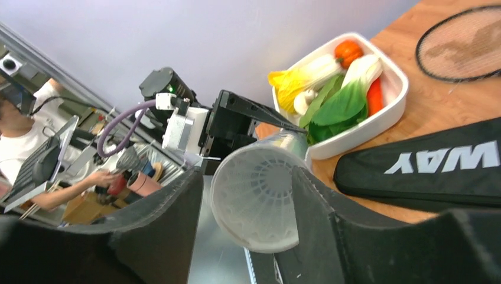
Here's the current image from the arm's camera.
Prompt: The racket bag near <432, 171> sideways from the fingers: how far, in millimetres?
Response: Probably 312 millimetres right.

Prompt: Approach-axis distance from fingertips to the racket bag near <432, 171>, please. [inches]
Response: Roughly 5.8 inches.

